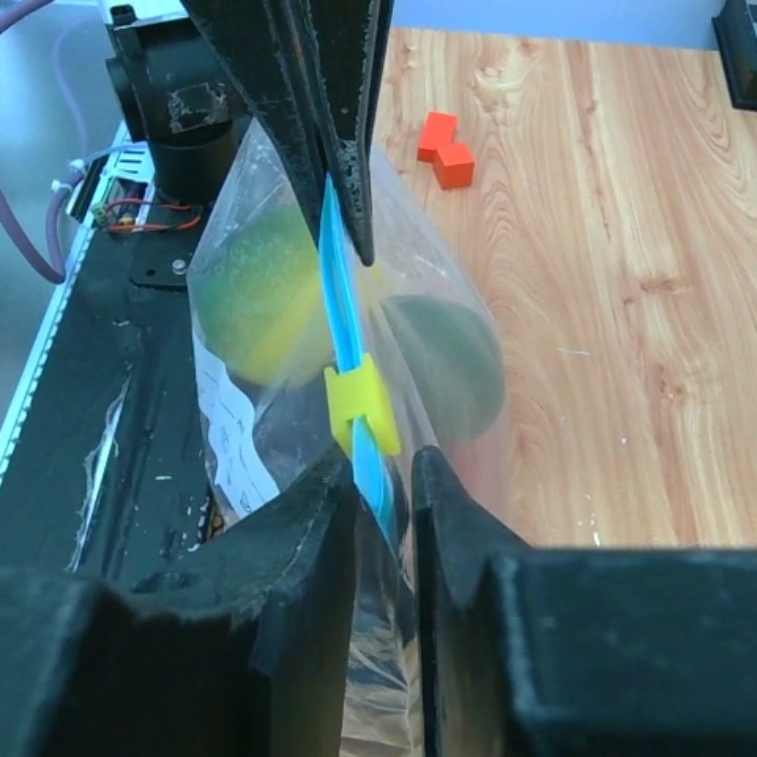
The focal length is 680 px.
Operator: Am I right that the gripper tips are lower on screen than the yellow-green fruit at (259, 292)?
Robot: Yes
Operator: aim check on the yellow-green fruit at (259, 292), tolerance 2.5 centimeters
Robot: No
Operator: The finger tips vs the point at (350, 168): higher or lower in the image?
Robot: Lower
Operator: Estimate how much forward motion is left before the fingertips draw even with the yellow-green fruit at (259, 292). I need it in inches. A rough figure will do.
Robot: Around 3 inches
